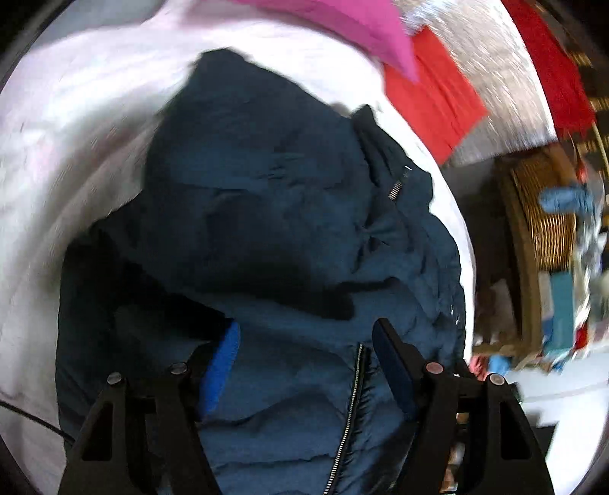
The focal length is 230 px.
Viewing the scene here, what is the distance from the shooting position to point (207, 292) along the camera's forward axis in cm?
11.3

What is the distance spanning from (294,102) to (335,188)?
9.9cm

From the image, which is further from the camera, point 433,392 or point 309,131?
point 309,131

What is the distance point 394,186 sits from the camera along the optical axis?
269mm

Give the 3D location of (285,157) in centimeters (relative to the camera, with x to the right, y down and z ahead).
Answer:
(-1.4, -7.8, 16.2)

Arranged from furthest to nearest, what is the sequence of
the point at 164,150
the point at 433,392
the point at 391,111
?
the point at 391,111 → the point at 164,150 → the point at 433,392

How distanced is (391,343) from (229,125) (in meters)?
0.159

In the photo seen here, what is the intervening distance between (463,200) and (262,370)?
1288 mm

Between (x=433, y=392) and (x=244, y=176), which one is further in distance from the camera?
(x=244, y=176)

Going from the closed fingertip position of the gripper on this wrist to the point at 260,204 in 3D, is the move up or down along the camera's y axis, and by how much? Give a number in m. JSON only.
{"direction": "up", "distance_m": 0.071}

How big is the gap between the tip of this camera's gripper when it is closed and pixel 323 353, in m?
0.044

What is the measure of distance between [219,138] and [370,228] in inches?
5.52

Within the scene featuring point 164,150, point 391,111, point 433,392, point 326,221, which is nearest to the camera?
point 433,392

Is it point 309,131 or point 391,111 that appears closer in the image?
point 309,131

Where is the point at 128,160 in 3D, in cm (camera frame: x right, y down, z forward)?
(-12.4, -7.1, 11.7)

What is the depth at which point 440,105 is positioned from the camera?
50.7 cm

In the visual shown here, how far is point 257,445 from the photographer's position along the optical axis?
0.354ft

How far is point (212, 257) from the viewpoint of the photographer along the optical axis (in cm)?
12.1

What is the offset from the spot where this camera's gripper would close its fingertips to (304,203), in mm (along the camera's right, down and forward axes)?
(0, -76, 34)

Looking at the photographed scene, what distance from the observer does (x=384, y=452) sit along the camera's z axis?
173 millimetres

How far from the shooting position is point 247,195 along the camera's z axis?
0.458 feet

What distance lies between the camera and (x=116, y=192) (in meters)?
0.111

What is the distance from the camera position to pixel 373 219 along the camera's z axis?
19.9 centimetres

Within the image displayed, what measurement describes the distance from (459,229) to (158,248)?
714 mm

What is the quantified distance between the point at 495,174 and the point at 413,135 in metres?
0.677

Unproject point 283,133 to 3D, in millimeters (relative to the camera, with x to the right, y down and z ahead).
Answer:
(-17, -103, 167)

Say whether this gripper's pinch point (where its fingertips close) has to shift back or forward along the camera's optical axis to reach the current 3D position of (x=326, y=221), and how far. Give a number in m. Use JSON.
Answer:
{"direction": "forward", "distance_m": 0.041}
